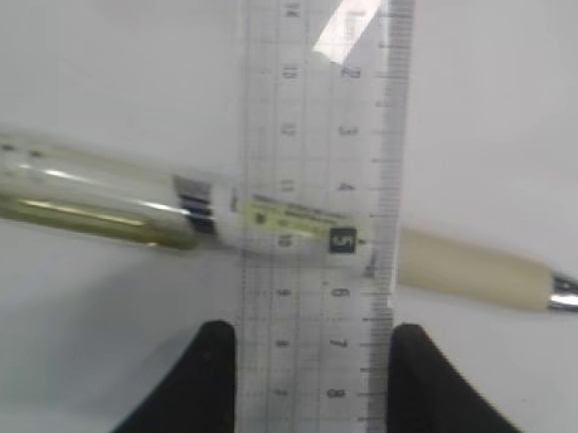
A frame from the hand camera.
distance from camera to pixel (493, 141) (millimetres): 134
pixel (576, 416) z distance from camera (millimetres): 144
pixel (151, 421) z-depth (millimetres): 85
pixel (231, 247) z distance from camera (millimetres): 125
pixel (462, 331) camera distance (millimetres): 138
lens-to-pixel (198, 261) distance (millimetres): 129
